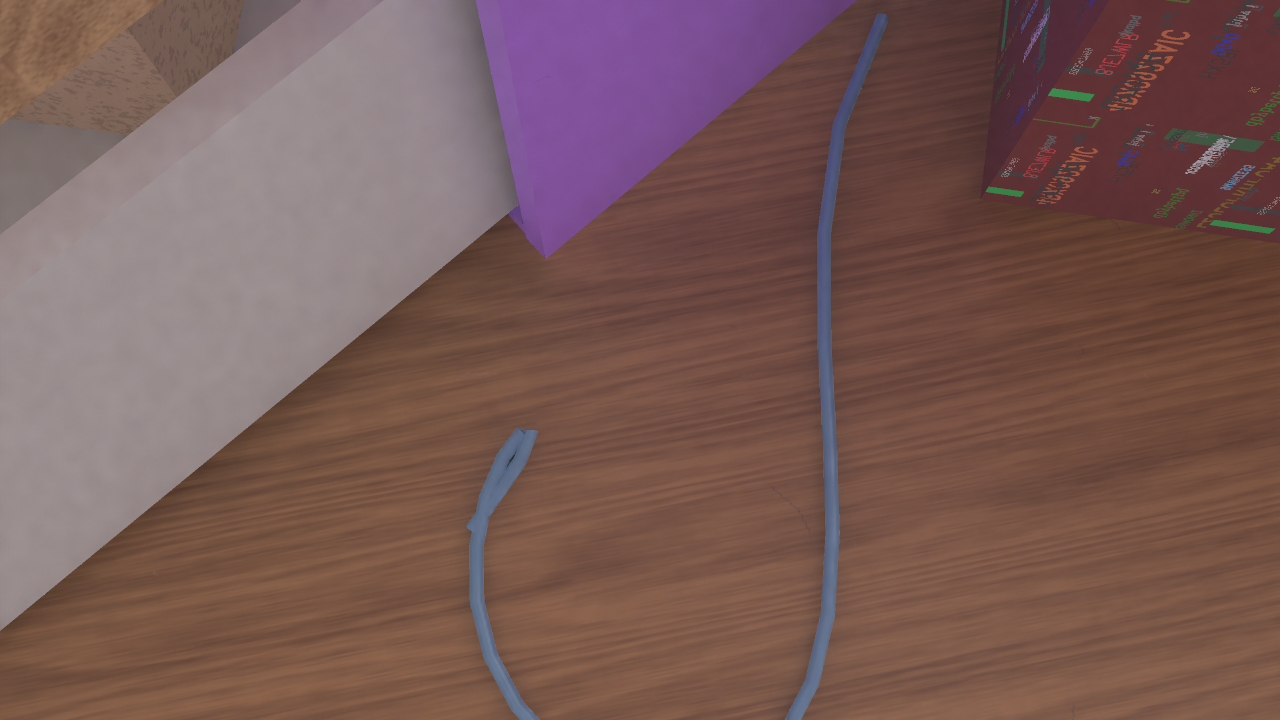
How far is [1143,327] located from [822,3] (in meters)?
0.10

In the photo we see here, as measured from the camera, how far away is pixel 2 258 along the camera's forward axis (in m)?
0.23

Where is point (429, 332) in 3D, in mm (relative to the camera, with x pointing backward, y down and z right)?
(-364, -6, -48)

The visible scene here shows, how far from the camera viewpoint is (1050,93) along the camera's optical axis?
310 mm

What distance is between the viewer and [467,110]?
29.8cm

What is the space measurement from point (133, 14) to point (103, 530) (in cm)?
16.9

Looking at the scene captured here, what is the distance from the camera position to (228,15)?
361 mm

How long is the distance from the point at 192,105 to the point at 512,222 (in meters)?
0.14

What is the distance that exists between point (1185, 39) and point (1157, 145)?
4.9 centimetres

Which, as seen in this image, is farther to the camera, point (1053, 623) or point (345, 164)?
point (1053, 623)

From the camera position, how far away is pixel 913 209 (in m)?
0.37

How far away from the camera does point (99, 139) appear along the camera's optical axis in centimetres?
36.4

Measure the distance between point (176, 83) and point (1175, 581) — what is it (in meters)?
0.24

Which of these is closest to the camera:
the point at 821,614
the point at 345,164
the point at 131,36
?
the point at 345,164

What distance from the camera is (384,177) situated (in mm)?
295

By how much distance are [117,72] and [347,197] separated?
7.0 cm

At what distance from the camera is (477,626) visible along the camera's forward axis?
0.35m

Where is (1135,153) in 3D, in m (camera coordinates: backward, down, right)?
(-0.332, -0.043, 0.102)

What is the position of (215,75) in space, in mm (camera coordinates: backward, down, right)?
(-238, -42, -63)

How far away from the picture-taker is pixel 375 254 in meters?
0.32

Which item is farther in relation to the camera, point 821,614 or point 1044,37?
point 821,614

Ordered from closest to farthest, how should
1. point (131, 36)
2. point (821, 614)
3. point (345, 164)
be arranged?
point (345, 164) < point (131, 36) < point (821, 614)

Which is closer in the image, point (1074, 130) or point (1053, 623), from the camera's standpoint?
point (1074, 130)
